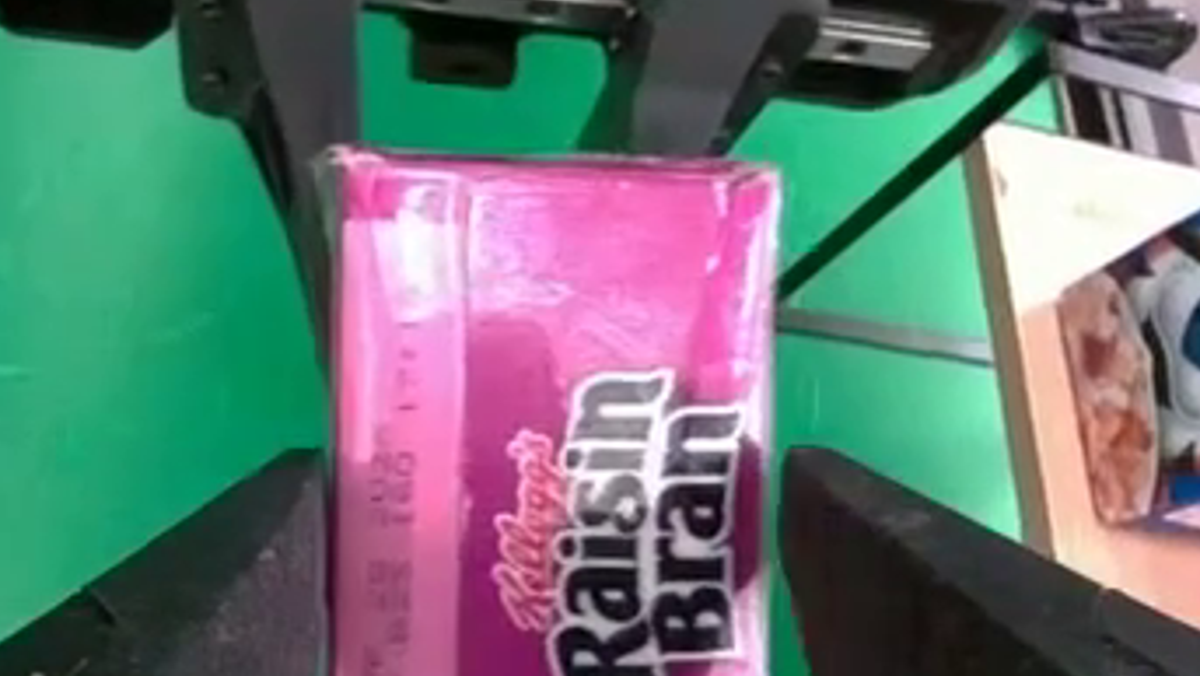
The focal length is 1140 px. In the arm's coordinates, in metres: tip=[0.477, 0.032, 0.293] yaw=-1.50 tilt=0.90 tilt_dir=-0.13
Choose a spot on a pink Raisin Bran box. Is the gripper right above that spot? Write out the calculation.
Pink Raisin Bran box: pixel (547, 281)
Going straight down, the gripper lands at: (586, 509)
Error right in the picture: about -0.008 m
Error up in the picture: about 0.018 m
Picture right, in the arm's axes = (cos(yaw), sin(yaw)) = (cos(-1.50), sin(-1.50)) = (0.071, -0.997)
Picture up, in the arm's axes = (-sin(yaw), cos(yaw)) = (0.997, 0.071)
Move = error right * picture right + error up * picture up = -0.008 * (0.071, -0.997) + 0.018 * (0.997, 0.071) = (0.017, 0.009) m
New position = tip + move = (0.477, 0.032) + (0.017, 0.009) = (0.494, 0.041) m
Distance to move = sqrt(0.017^2 + 0.009^2) = 0.019 m
Lined up (within 0.02 m)? 0.019 < 0.02, so yes
